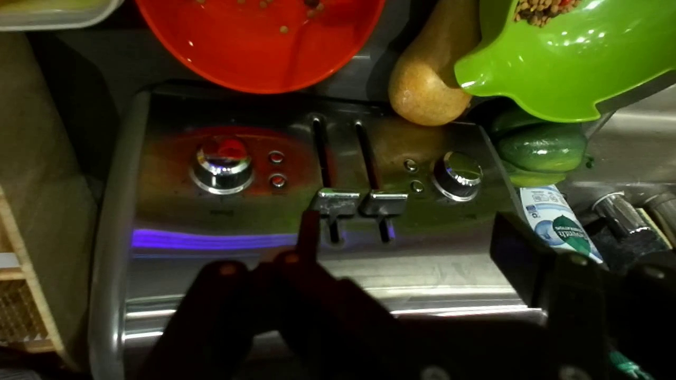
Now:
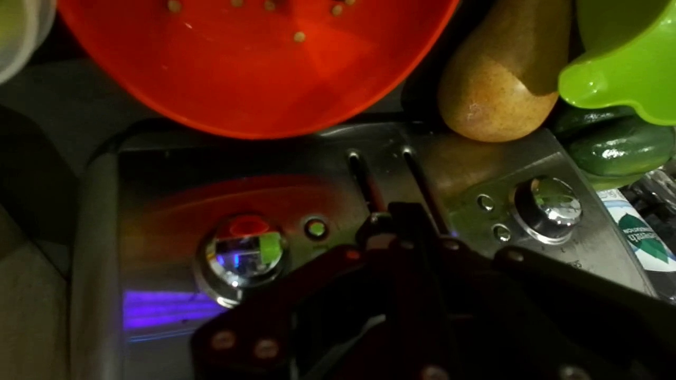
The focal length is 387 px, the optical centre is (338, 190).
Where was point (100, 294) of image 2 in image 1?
[126, 172]
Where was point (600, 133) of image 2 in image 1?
[523, 133]
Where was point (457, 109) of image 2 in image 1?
[397, 95]
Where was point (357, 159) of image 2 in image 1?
[318, 123]
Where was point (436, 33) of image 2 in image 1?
[367, 31]
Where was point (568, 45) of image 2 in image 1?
hidden
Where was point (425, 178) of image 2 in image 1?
[368, 142]
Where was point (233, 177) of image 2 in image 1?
[225, 119]
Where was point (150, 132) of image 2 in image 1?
[174, 85]
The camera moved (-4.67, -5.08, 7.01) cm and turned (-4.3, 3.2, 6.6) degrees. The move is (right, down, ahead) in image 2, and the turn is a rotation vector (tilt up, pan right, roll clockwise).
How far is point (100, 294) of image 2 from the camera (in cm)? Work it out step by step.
In image 1: (126, 172)
Lens distortion: small
Without the rotation = (126, 172) rotated by (4.3, -3.2, -6.6) degrees = (94, 168)
Parallax in y = 168 - 294 = -126 px
Pixels from centre = 168 - 190 = -22 px
Depth = (focal length * move down - pixels from centre * move ahead) / parallax = (387 * (-5.08) - (-22) * 7.01) / (-126) = (-1965.96 - (-154.22)) / (-126) = -1811.74 / (-126) = 14.4 cm
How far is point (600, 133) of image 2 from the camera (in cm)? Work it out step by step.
In image 1: (523, 133)
Lens distortion: small
Without the rotation = (523, 133) rotated by (4.3, -3.2, -6.6) degrees = (491, 85)
Parallax in x = 491 - 600 = -109 px
Pixels from centre = 491 - 338 = 153 px
Depth = (focal length * move right - pixels from centre * move ahead) / parallax = (387 * (-4.67) - 153 * 7.01) / (-109) = (-1807.29 - 1072.53) / (-109) = -2879.82 / (-109) = 26.4 cm
